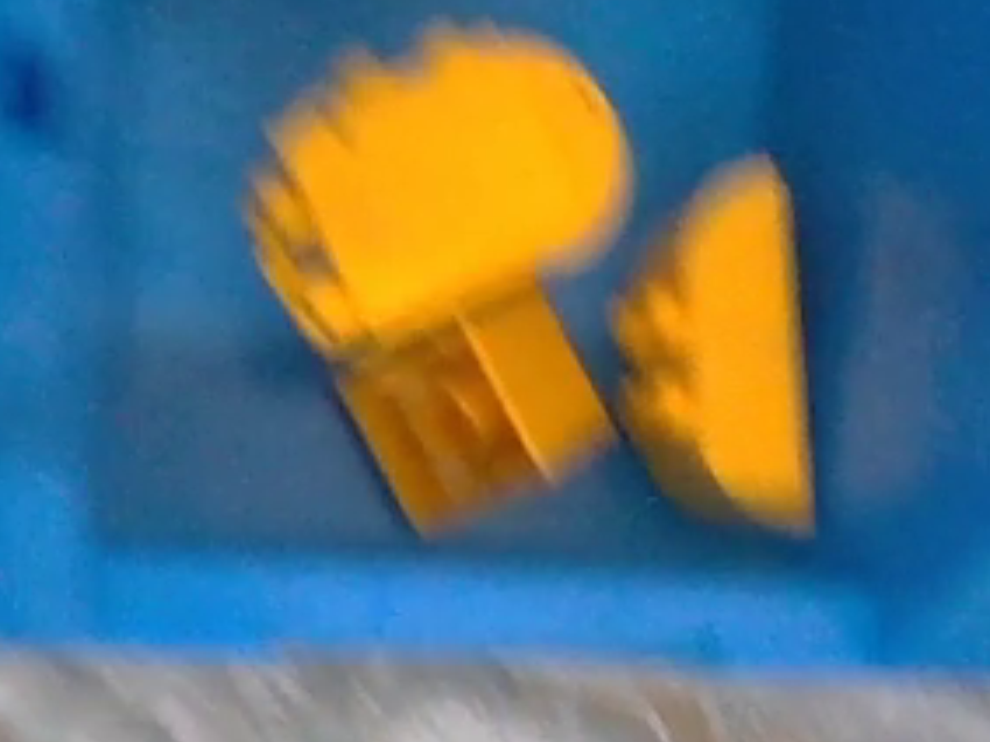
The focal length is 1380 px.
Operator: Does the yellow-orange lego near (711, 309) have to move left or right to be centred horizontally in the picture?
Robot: left
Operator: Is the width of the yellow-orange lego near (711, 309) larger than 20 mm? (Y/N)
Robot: Y.
